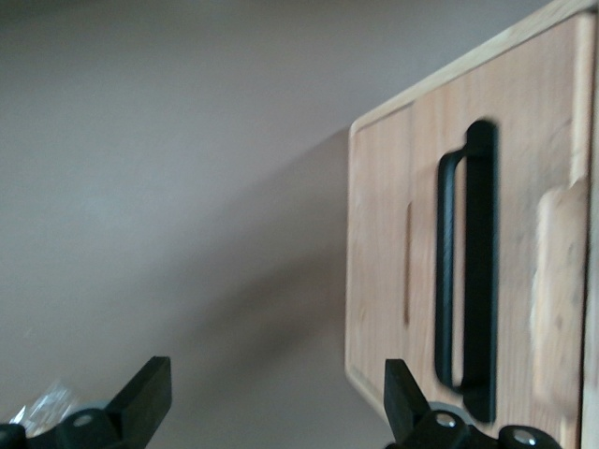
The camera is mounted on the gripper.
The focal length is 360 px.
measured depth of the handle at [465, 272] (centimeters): 25.1
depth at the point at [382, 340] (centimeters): 38.2
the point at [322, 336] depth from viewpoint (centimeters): 47.8
